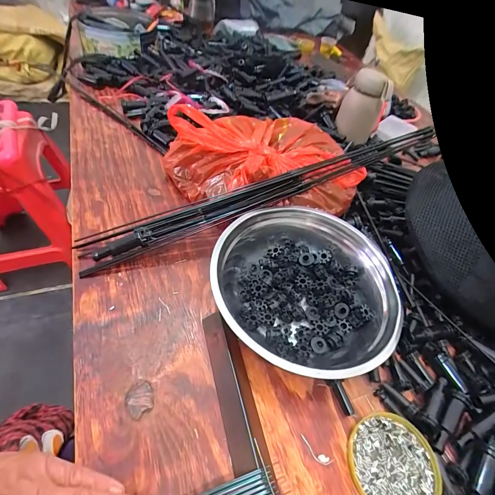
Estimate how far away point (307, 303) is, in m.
0.332
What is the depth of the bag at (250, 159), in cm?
46.5
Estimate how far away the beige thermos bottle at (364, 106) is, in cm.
60.5
